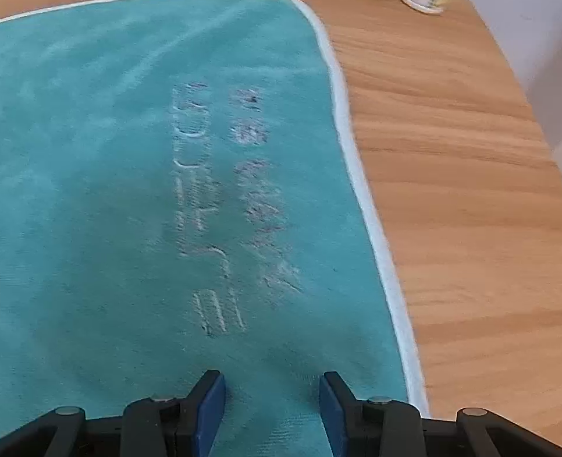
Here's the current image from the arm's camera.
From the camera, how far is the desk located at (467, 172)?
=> Around 23.4 centimeters.
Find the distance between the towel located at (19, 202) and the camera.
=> Around 18.7 centimeters.
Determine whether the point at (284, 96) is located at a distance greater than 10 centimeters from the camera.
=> Yes.
